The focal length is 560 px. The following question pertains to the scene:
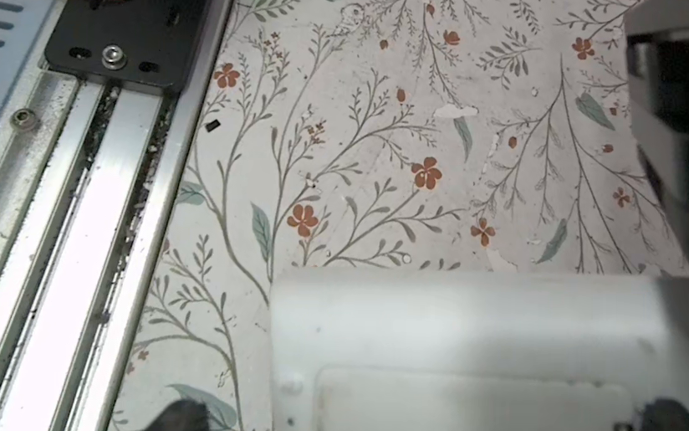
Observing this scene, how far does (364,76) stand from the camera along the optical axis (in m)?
0.346

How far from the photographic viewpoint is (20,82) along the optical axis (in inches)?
12.26

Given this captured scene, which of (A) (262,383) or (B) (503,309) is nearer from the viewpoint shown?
(B) (503,309)

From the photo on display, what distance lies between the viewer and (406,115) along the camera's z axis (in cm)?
34.1

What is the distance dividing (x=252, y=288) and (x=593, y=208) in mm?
209

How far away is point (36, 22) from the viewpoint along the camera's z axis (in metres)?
0.322

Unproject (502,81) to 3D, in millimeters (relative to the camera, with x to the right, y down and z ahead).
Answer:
(109, -85, 361)

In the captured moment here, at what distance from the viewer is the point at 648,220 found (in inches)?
13.61

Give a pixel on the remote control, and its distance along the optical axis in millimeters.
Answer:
(461,405), 107 millimeters

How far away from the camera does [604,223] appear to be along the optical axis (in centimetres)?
33.9

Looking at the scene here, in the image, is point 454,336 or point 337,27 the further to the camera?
point 337,27

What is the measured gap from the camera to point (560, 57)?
376 millimetres

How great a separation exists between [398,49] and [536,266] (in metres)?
0.154

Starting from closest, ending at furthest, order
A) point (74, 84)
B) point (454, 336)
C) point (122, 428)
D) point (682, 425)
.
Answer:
point (682, 425) → point (454, 336) → point (122, 428) → point (74, 84)

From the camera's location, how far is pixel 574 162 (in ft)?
1.146

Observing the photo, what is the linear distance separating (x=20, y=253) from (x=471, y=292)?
9.77 inches

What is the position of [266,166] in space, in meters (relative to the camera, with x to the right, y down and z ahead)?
(-0.040, -0.028, 0.319)

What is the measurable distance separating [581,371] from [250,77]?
0.275m
